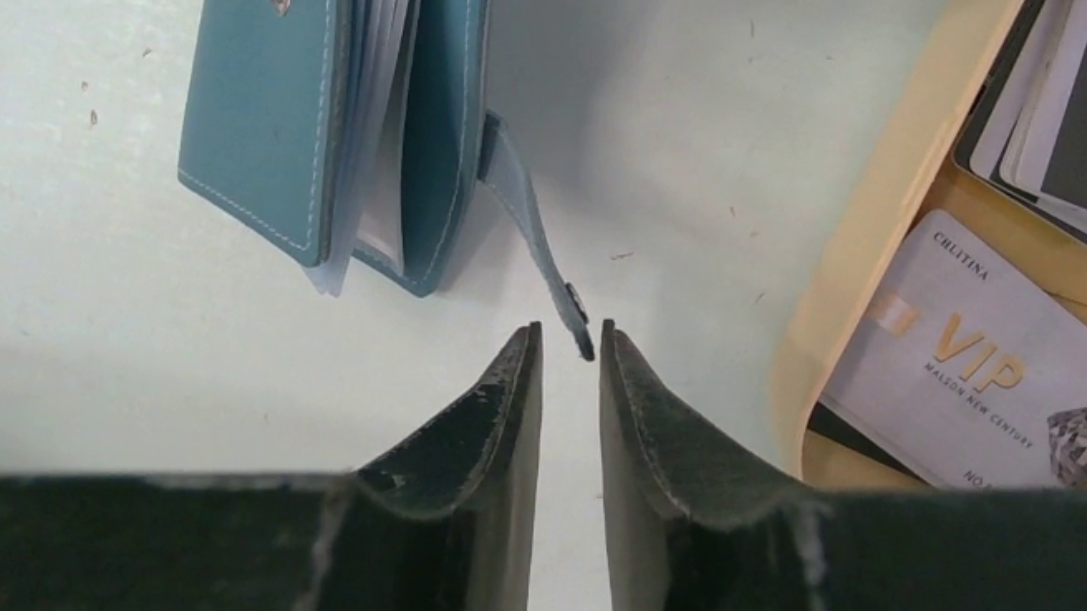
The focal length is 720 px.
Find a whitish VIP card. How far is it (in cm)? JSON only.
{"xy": [981, 384], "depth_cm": 18.4}
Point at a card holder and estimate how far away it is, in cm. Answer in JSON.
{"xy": [269, 78], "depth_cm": 14.7}
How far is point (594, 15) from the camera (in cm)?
18.9
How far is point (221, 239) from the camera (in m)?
0.206
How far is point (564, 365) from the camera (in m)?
0.211
